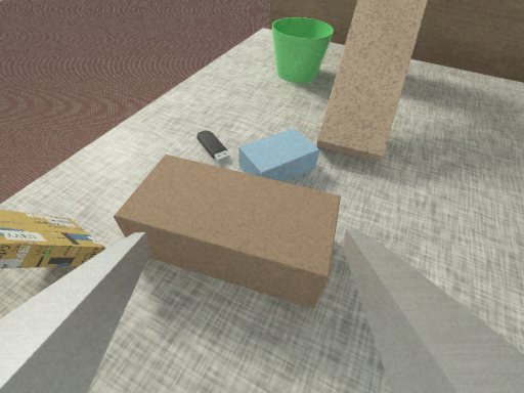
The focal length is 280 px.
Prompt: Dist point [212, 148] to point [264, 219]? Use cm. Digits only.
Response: 13.3

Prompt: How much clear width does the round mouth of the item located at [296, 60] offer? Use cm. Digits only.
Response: 7.9

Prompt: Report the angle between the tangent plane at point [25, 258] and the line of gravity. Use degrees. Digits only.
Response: 0

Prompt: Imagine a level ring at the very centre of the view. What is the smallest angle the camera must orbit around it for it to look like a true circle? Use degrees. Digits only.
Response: 42

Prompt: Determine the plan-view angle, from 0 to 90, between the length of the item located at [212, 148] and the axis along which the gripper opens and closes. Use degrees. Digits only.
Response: 57

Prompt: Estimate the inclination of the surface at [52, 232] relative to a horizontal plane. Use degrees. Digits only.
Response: 55

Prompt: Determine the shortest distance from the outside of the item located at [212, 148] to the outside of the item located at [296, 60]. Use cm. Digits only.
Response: 16.0

